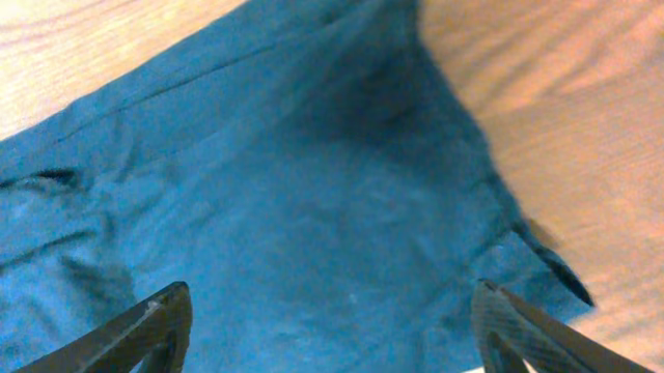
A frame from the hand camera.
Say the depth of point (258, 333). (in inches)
Looks like 9.7 inches.
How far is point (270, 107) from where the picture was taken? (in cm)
That's 26.2 centimeters.
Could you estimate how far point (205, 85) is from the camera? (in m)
It's about 0.273 meters away.
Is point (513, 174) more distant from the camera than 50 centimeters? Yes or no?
no
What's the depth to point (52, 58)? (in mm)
304 millimeters, roughly.
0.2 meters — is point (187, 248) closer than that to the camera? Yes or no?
no
